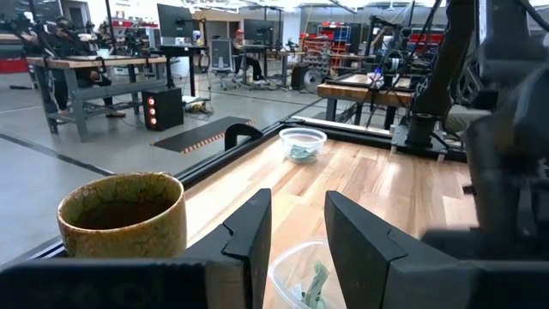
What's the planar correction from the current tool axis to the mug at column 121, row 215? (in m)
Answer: Go 0.165 m left and 0.093 m down.
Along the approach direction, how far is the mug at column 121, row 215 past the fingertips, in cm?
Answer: The mug at column 121, row 215: 14.2 cm.
